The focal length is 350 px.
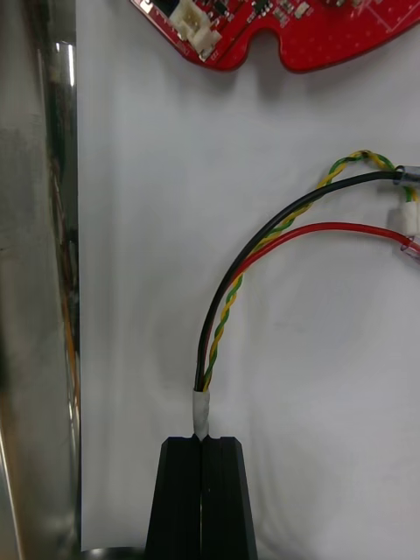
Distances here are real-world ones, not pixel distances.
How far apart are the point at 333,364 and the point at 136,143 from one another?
8.8 cm

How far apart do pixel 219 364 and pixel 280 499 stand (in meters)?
0.062

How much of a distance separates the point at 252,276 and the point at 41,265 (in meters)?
0.060

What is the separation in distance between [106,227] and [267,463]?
0.098 meters

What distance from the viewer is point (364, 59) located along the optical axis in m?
0.081

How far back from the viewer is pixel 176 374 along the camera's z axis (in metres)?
0.115

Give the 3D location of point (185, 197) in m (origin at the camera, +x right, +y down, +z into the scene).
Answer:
(-0.005, -0.023, 0.096)

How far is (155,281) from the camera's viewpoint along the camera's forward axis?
0.105 m

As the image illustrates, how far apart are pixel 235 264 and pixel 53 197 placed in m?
0.054

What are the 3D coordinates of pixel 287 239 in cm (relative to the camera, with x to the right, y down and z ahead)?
(2.4, -1.1, 9.6)

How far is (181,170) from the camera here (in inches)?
3.69

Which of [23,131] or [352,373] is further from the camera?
[352,373]

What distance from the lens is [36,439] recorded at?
0.108m

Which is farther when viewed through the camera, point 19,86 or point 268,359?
point 268,359

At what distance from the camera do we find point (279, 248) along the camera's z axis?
97mm

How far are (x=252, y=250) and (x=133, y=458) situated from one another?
0.091m

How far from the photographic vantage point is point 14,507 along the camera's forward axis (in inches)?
4.13

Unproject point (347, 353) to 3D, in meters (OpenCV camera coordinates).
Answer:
(0.045, 0.023, 0.106)

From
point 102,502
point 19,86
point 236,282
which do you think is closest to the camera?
point 19,86

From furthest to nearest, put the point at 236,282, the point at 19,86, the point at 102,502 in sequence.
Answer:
the point at 102,502
the point at 236,282
the point at 19,86

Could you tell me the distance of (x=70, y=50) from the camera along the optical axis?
8.7 cm

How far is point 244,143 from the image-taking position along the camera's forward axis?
0.294 feet
